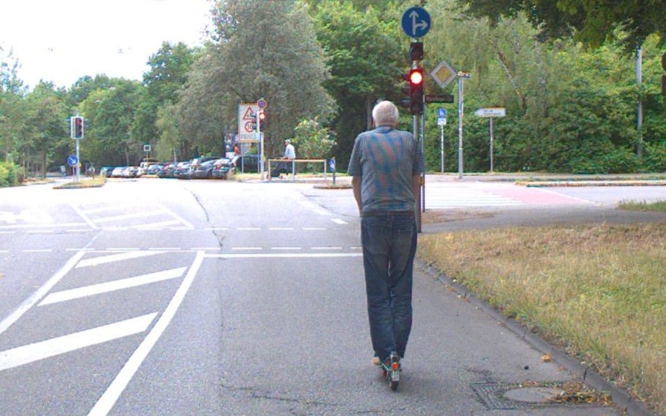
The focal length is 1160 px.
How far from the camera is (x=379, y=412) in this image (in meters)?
7.26

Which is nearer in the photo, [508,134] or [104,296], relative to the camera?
[104,296]

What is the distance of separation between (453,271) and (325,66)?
50.8m

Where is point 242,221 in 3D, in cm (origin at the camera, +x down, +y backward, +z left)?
(29, -2690, 210)

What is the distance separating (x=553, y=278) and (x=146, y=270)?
6556mm

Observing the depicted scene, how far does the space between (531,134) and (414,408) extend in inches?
1896

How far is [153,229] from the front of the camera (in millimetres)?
24542

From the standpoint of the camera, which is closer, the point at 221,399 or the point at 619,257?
the point at 221,399

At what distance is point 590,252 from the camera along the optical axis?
45.1ft

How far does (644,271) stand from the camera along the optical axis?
451 inches

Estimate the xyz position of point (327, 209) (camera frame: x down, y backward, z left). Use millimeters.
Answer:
(22, -31765, 134)

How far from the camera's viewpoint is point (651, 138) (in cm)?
5455

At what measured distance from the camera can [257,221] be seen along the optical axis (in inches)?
1063

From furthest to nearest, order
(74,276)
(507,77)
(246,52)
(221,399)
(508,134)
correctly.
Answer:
1. (246,52)
2. (507,77)
3. (508,134)
4. (74,276)
5. (221,399)

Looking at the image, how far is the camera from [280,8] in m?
63.0

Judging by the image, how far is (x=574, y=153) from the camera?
53414 millimetres

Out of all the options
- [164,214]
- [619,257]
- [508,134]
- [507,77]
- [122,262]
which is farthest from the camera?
[507,77]

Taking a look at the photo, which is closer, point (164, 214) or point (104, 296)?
point (104, 296)

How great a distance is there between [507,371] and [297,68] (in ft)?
179

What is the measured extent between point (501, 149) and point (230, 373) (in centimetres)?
4673

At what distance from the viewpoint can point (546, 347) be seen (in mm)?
9583

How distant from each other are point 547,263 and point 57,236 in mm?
12882

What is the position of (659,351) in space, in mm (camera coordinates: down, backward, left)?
(908, -7720, -2169)
